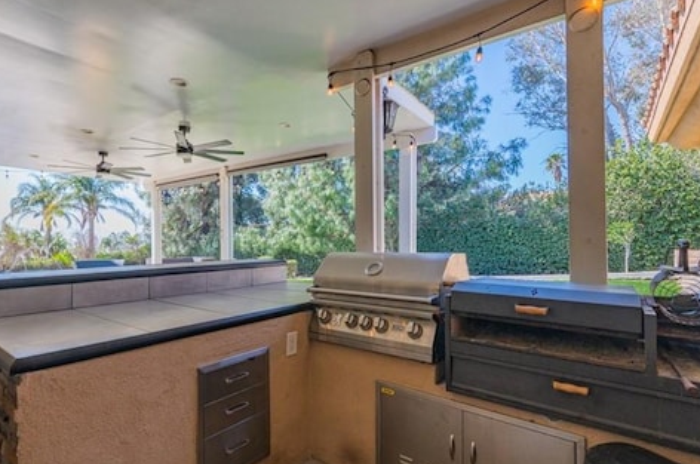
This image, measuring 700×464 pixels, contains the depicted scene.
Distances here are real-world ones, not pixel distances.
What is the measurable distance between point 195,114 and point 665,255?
5.31 meters

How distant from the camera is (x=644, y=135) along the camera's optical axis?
5458 millimetres

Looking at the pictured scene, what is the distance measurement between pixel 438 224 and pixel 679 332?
17.9ft

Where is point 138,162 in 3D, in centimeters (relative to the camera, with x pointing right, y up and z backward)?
(-437, 143, -756)

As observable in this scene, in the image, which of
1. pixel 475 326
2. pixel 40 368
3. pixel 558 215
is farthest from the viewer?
pixel 558 215

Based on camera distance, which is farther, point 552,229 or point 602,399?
point 552,229

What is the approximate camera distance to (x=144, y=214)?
13053mm

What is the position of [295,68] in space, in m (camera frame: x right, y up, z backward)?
(-0.53, 1.51, -3.62)

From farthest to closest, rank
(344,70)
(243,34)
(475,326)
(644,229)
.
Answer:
(644,229) > (344,70) > (243,34) > (475,326)

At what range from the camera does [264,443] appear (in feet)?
6.42

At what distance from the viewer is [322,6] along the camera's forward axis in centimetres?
266

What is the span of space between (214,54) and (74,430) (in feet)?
9.79

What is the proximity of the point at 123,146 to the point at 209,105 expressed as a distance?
2.66 m

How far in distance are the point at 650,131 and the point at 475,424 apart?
4.29 meters

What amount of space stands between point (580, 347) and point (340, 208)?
693cm

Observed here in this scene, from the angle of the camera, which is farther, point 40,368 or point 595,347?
point 595,347

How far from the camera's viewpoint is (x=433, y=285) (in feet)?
6.46

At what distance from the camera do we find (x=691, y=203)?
466 cm

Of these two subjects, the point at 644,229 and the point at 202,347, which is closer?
the point at 202,347

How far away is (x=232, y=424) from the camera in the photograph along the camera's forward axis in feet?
5.78

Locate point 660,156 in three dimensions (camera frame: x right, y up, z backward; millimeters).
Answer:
(3562, 873, -5103)

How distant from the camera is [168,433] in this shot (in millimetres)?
1476

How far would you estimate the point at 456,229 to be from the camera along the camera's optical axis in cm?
677
